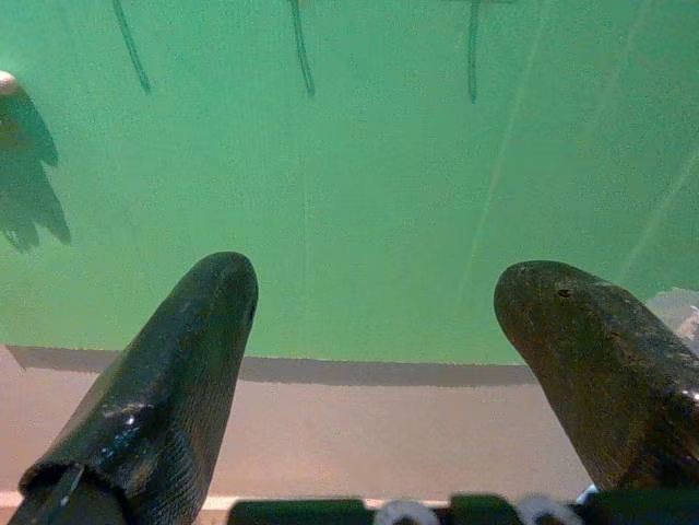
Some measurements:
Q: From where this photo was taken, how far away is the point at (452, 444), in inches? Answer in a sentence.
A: The distance between the lens and the point at (452, 444) is 20.5 inches.
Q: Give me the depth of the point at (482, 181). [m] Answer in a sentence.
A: The camera is separated from the point at (482, 181) by 0.274 metres.
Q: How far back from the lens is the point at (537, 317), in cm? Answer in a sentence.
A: From where the picture was taken, the point at (537, 317) is about 8.6 centimetres away.
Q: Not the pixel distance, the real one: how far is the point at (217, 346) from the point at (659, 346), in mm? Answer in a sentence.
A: A straight line from the point at (217, 346) to the point at (659, 346) would be 68 millimetres long.
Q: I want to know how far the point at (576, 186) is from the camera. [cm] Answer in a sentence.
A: Measured from the camera, the point at (576, 186) is 27.6 centimetres away.
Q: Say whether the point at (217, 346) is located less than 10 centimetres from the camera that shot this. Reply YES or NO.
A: YES.
